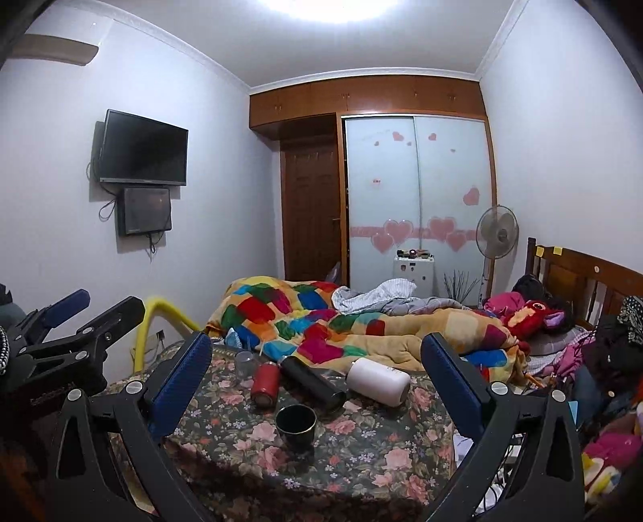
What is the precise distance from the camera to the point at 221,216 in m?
2.125

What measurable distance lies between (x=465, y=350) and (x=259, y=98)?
2979mm

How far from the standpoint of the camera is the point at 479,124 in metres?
1.765

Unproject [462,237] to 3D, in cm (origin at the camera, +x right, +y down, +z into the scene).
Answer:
(141.3, -26.1, 204.0)

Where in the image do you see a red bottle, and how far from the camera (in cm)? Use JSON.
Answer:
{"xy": [265, 384], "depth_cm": 51.0}

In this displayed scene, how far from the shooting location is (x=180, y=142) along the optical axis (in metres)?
1.436

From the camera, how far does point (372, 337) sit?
91.8 centimetres

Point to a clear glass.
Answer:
(246,362)

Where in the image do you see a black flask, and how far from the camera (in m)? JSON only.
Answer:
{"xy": [312, 384], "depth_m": 0.502}

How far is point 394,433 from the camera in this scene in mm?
395

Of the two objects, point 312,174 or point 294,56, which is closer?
point 294,56

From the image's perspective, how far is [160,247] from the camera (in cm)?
145.6

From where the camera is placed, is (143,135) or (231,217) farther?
(231,217)

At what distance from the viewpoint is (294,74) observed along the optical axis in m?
2.058

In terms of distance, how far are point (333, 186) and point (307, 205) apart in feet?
1.339

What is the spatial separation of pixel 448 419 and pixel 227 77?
294.1cm

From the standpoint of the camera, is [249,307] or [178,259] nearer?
[249,307]

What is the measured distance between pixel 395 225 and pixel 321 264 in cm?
118.6

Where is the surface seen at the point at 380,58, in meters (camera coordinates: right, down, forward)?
(0.639, -1.974, 1.688)

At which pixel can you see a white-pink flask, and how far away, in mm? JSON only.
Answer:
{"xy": [379, 380], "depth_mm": 473}

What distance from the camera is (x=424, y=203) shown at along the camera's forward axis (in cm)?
211.2
